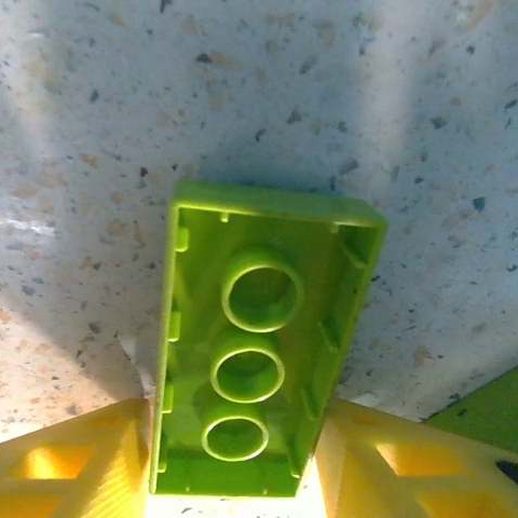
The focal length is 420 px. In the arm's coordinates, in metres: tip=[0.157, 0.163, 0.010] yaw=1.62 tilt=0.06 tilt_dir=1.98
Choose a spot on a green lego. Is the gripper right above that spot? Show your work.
Green lego: at (270, 267)
Going straight down, the gripper lands at: (233, 420)
Error right in the picture ≈ 0.006 m
Error up in the picture ≈ 0.042 m
Picture right, in the arm's axes = (cos(yaw), sin(yaw)) = (cos(1.62), sin(1.62)) = (-0.049, 0.999)
Picture up, in the arm's axes = (-sin(yaw), cos(yaw)) = (-0.999, -0.049)
Move = error right × picture right + error up × picture up = 0.006 × (-0.049, 0.999) + 0.042 × (-0.999, -0.049) = (-0.042, 0.004) m
New position = tip + move = (0.157, 0.163) + (-0.042, 0.004) = (0.115, 0.167) m
Distance to move = √((-0.042)² + 0.004²) = 0.042 m
Lined up (within 0.02 m)? 0.042 ≥ 0.02, so no
